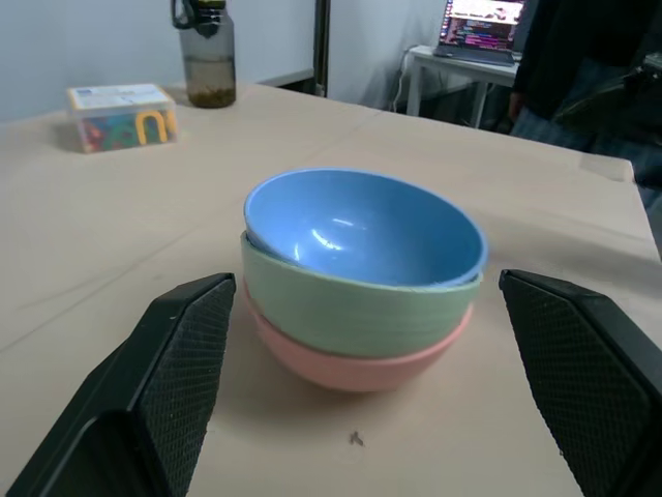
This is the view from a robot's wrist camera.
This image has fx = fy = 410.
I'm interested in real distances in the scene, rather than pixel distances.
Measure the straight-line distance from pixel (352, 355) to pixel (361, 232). Roughly 0.117 meters in a straight line.
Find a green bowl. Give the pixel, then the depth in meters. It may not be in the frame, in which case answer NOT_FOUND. (342, 311), 0.181 meters
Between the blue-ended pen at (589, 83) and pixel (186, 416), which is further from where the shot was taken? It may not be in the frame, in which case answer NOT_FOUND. NOT_FOUND
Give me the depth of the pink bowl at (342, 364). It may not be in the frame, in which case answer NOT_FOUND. Estimated at 0.196 meters.
